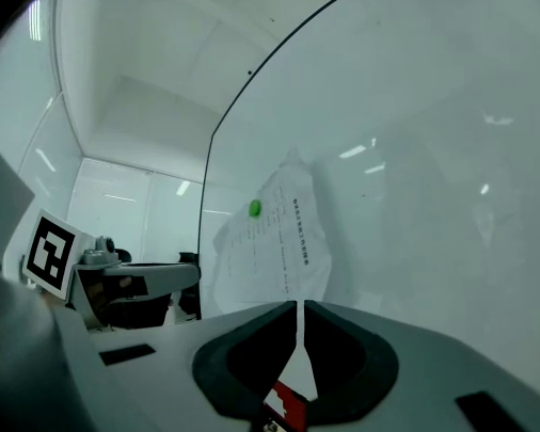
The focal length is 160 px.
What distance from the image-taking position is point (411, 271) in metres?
0.084

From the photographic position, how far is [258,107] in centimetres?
36.4

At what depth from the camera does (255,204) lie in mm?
279

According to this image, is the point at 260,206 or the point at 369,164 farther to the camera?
the point at 260,206

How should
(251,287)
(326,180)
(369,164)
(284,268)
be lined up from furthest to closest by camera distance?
(251,287)
(284,268)
(326,180)
(369,164)

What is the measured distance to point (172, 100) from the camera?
8.282 feet

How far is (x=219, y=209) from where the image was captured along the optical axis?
46.6 centimetres

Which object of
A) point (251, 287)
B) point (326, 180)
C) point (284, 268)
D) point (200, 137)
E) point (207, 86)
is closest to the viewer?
point (326, 180)

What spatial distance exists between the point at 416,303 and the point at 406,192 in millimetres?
83

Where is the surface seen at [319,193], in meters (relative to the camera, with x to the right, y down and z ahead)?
(0.053, -0.025, 0.168)

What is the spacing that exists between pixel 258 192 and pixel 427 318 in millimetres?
273

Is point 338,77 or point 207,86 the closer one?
point 338,77

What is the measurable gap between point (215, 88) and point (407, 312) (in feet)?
11.345

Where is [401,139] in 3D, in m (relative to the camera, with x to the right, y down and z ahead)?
(0.107, -0.067, 0.101)

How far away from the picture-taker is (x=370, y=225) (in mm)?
116

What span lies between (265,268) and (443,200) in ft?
0.727

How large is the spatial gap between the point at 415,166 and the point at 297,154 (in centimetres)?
14.9

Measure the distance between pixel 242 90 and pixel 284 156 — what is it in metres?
0.500

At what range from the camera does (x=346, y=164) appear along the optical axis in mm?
145

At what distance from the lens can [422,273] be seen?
0.077 meters

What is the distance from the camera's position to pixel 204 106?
9.226 ft

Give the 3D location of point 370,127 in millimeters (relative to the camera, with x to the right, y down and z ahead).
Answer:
(94, -88, 126)

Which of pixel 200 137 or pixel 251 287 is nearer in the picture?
pixel 251 287
